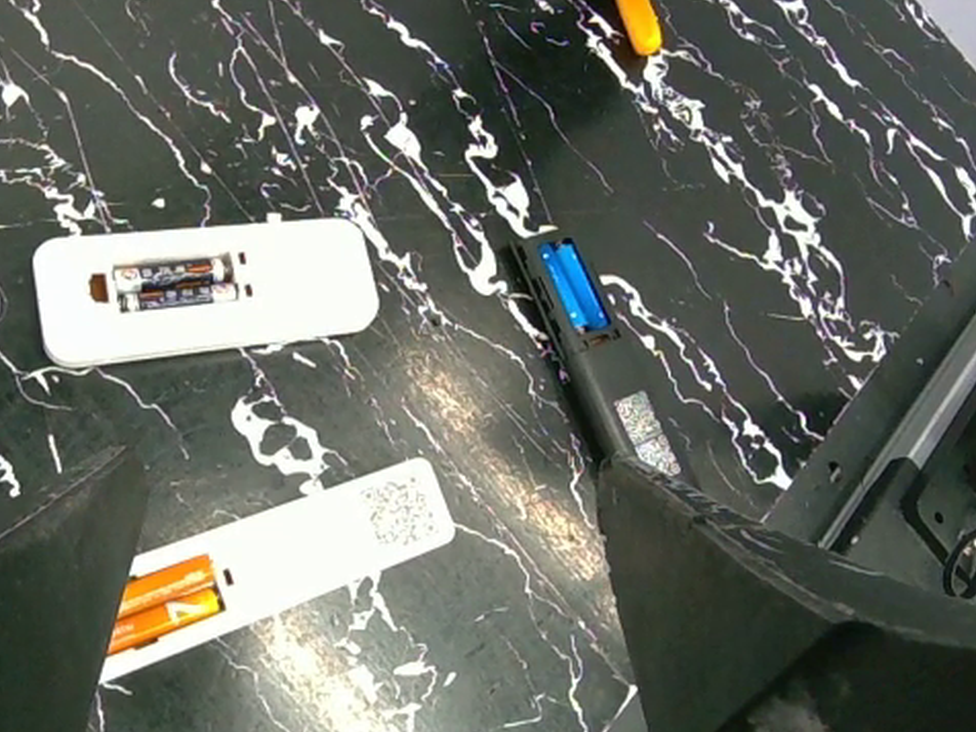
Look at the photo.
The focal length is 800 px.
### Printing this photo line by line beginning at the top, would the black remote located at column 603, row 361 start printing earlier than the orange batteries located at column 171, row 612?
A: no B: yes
B: yes

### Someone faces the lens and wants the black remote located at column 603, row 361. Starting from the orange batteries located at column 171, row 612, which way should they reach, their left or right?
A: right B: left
B: left

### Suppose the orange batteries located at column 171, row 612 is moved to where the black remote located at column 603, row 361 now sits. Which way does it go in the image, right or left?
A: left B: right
B: right

